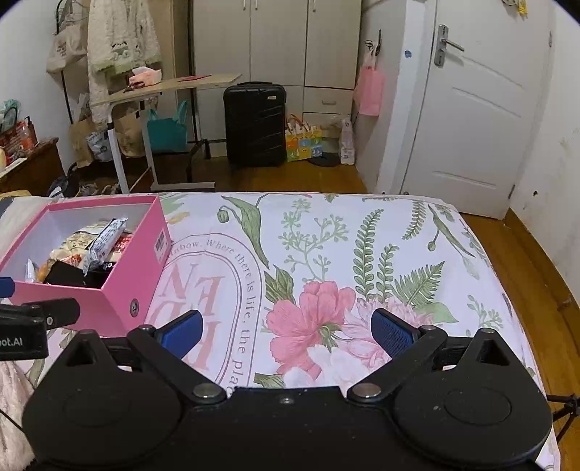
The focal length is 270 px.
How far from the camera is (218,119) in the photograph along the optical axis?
161.4cm

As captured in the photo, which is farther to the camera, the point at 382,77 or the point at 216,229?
the point at 382,77

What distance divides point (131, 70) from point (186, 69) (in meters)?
0.41

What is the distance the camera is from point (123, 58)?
100.5 cm

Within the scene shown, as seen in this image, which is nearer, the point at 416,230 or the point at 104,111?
the point at 416,230

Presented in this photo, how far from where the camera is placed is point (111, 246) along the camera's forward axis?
32.9 centimetres

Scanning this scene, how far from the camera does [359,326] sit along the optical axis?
35.1 cm

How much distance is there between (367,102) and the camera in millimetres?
1257

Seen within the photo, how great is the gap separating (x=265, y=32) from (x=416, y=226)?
5.150 feet

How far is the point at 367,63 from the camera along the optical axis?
1247mm

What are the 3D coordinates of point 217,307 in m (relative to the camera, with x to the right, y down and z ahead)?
(-0.097, 0.079, 0.375)

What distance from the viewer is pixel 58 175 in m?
1.03

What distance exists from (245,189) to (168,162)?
1.862ft

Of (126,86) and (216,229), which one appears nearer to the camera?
(216,229)

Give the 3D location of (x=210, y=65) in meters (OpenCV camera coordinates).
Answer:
(-0.475, -1.188, 1.364)

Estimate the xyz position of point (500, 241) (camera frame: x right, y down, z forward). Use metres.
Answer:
(1.334, -0.070, 1.285)

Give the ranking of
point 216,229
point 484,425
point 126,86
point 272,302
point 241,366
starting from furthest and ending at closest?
point 126,86 > point 216,229 > point 272,302 > point 241,366 > point 484,425

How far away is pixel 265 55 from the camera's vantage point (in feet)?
4.53

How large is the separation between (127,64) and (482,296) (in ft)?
5.94

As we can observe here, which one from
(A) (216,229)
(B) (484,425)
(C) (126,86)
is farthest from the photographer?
(C) (126,86)

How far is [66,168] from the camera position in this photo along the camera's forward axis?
1.42 m

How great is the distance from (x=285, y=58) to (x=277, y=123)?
18.57 inches

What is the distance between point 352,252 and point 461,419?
433 millimetres
